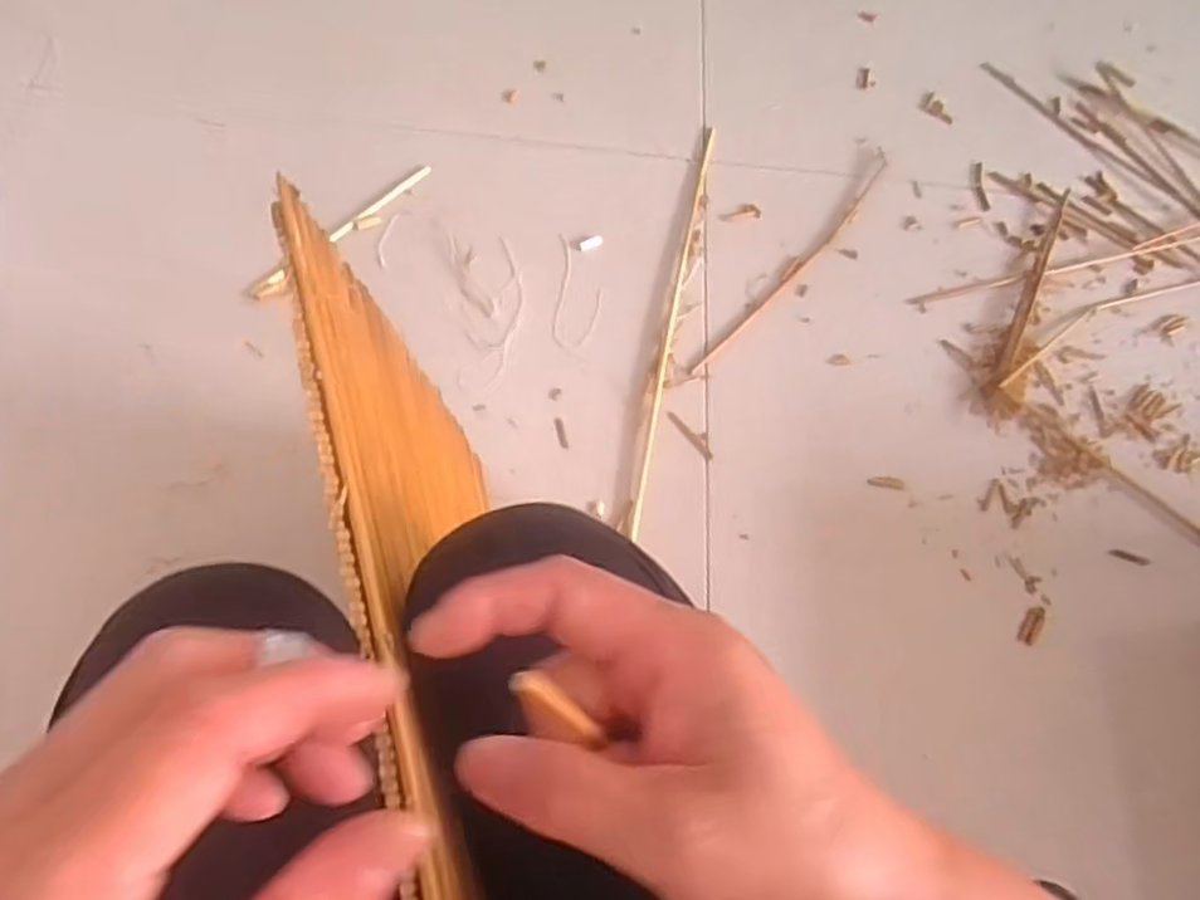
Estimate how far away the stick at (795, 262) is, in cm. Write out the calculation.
Edge pixels: (888, 159), (696, 376)
True span ~ 32.3 cm
Apparent span = sqrt((888 - 696)**2 + (376 - 159)**2) = 290 px
Focal length ~ 830 px
Distance = focal length * true span / apparent span = 830 * 32.3 / 290 = 92.4 cm
